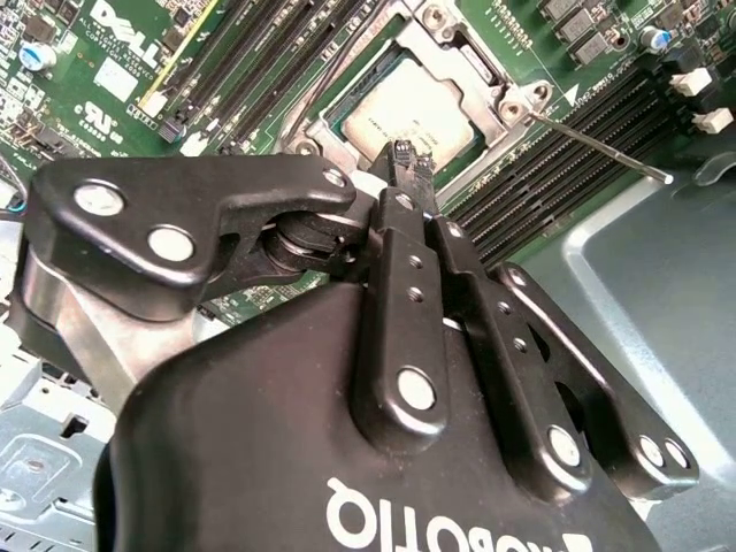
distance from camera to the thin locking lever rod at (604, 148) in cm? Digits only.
14.2
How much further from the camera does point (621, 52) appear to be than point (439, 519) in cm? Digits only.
10.7
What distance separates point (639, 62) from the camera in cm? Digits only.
17.0
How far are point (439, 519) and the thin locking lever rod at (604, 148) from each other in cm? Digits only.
12.5
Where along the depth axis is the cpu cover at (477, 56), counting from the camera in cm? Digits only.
16.7
